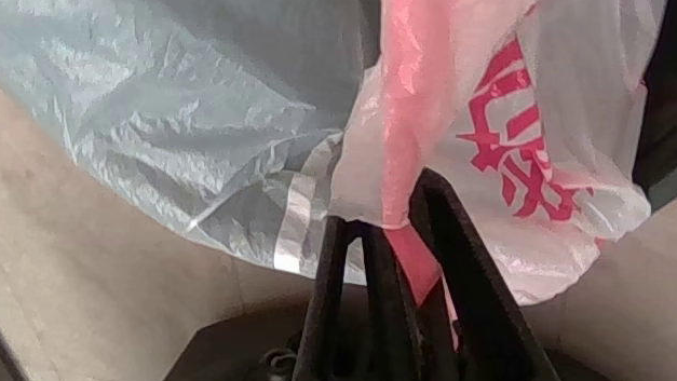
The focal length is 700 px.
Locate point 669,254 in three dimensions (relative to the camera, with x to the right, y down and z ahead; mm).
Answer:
(249, 48, 522)

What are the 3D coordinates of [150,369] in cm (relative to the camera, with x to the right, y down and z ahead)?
(-23.0, 21.9, 84.1)

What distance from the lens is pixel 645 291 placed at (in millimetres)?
551

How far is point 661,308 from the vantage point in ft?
1.824

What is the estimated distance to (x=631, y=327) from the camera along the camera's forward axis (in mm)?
576

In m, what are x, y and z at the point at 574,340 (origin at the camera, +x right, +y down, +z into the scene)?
(0.206, 0.132, 0.605)

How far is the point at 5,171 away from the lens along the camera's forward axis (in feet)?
2.273

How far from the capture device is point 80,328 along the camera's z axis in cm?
83.3

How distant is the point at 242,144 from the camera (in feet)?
0.669

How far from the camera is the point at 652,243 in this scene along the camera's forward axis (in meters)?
0.522

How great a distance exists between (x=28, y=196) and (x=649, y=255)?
1.916 feet

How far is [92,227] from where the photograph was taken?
709 millimetres

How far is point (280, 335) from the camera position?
0.538 m
